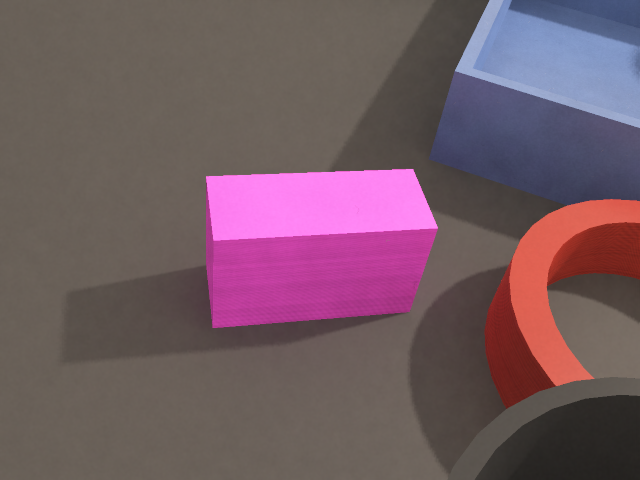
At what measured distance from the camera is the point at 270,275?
7.29 inches

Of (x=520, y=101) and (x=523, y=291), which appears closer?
(x=523, y=291)

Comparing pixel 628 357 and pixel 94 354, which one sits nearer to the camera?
pixel 94 354

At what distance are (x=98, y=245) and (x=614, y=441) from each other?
15.9cm

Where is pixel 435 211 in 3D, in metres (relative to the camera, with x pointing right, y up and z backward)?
(0.041, 0.010, -0.243)

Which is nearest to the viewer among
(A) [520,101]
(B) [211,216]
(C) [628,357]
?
(B) [211,216]

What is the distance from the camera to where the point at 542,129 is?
0.237 metres

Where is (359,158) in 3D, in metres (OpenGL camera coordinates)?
(0.015, 0.030, -0.258)

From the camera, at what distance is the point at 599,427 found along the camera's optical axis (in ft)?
0.342

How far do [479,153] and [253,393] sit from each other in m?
0.126

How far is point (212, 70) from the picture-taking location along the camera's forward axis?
0.287 meters

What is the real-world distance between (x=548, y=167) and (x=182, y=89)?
0.144 meters

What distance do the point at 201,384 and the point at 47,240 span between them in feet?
0.233

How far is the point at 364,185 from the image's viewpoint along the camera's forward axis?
192 millimetres

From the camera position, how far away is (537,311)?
18.4 cm

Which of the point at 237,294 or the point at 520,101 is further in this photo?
the point at 520,101

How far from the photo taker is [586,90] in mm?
305

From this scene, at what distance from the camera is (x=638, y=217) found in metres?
0.216

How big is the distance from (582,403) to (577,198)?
16.5 centimetres

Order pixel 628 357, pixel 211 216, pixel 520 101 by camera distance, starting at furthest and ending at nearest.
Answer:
pixel 520 101 → pixel 628 357 → pixel 211 216

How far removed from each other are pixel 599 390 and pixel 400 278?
0.325ft

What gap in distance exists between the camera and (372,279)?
0.195 m

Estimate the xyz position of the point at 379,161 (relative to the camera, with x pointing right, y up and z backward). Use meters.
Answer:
(0.022, 0.029, -0.259)
